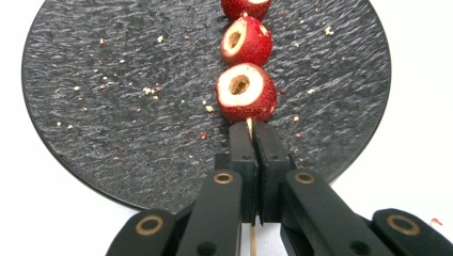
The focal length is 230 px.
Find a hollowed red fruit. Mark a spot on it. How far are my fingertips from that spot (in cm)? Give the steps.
Where the fingertips would meet: at (246, 143), depth ≈ 11.4 cm
Hollowed red fruit: at (246, 92), depth ≈ 9.5 cm
Ahead = object depth - fingertip depth = 9.5 - 11.4 = -1.9 cm
Right of the fingertips ≈ -0.2 cm
Down from the fingertips ≈ -2.2 cm
Total distance = √(ahead² + right² + down²) = √((-1.9)² + (-0.2)² + (-2.2)²) = 2.9 cm
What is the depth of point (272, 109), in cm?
9.9
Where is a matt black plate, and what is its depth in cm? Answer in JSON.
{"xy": [119, 133], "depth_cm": 11.8}
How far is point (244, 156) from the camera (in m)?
0.08
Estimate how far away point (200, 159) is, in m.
0.12
